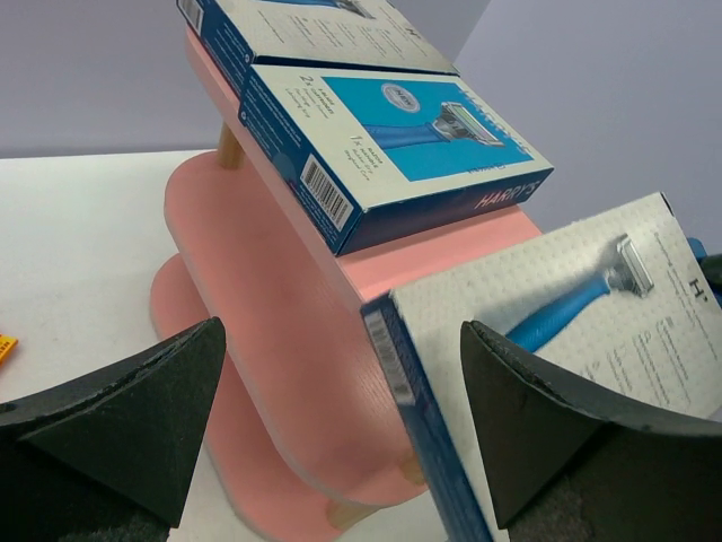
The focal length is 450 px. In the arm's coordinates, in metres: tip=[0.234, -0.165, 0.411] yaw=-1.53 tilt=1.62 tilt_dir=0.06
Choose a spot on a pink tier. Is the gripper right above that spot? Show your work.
Pink tier: pixel (276, 505)
Spot straight below the gripper: (339, 333)
Error right in the picture ~ 0.075 m (measured parallel to the ground, though from here the point appears left of the landing spot)
Error up in the picture ~ 0.042 m (measured parallel to the ground, though from here the point appears below the landing spot)
Picture right, in the arm's axes = (cos(yaw), sin(yaw)) = (cos(-1.53), sin(-1.53)) = (0.041, -0.999)
Picture up, in the arm's axes = (-sin(yaw), cos(yaw)) = (0.999, 0.041)
Move = error right * picture right + error up * picture up = 0.075 * (0.041, -0.999) + 0.042 * (0.999, 0.041) = (0.045, -0.073) m
New position = tip + move = (0.234, -0.165) + (0.045, -0.073) = (0.279, -0.238) m
Distance to move = sqrt(0.045**2 + (-0.073)**2) = 0.086 m
Lined up (within 0.02 m)? 0.086 >= 0.02, so no
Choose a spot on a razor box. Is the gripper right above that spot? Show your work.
Razor box: pixel (387, 157)
Spot straight below the gripper: (339, 333)
Error right in the picture ~ 0.020 m
Error up in the picture ~ 0.116 m
Picture right, in the arm's axes = (cos(yaw), sin(yaw)) = (cos(-1.53), sin(-1.53)) = (0.041, -0.999)
Picture up, in the arm's axes = (-sin(yaw), cos(yaw)) = (0.999, 0.041)
Move = error right * picture right + error up * picture up = 0.020 * (0.041, -0.999) + 0.116 * (0.999, 0.041) = (0.117, -0.015) m
New position = tip + move = (0.234, -0.165) + (0.117, -0.015) = (0.351, -0.180) m
Distance to move = sqrt(0.117**2 + (-0.015)**2) = 0.118 m
Lined up (within 0.02 m)? 0.118 >= 0.02, so no
